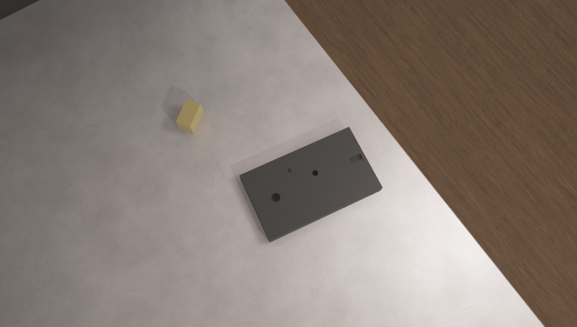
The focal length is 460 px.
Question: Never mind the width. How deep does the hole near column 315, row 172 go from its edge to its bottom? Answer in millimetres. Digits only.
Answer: 16

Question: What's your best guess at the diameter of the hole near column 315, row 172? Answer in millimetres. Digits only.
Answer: 9

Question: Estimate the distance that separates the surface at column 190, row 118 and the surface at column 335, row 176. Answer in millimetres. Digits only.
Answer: 232

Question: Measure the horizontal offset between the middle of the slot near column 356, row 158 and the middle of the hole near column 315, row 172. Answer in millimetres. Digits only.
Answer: 65

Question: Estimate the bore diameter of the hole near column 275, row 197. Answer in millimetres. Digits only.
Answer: 13

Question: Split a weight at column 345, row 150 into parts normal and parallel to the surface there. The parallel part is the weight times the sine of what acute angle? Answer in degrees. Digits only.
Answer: 0

